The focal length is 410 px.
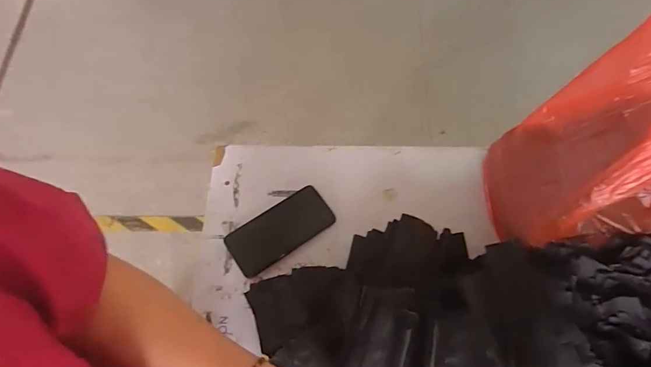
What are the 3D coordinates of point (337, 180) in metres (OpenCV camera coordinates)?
(0.020, -0.004, 0.685)

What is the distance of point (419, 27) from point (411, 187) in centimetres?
198.9

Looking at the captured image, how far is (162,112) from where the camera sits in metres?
2.03

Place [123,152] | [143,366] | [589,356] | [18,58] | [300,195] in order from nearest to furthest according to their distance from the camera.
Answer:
[143,366] → [589,356] → [300,195] → [123,152] → [18,58]

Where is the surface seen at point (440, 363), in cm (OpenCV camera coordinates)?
(14.1, 22.0, 48.4)

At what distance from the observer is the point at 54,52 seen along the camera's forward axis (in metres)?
2.01

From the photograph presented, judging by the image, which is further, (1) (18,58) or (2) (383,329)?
(1) (18,58)

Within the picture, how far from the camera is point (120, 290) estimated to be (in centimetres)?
36.0

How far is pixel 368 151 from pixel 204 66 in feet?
5.62

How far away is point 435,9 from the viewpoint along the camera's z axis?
2273 mm

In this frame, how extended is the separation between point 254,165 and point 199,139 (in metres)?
1.02

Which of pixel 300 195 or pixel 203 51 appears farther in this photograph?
pixel 203 51

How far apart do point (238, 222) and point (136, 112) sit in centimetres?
160.7

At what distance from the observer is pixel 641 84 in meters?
0.42

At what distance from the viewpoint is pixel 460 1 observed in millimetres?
2201

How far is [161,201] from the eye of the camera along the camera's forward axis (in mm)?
1535

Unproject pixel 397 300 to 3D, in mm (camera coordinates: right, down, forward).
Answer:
(89, 145, 495)

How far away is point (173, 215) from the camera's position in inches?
59.94

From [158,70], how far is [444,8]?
5.154ft

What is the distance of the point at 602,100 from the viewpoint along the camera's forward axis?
460mm

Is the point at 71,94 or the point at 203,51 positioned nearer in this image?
the point at 71,94

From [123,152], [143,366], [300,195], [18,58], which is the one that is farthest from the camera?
[18,58]

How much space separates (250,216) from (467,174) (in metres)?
0.36
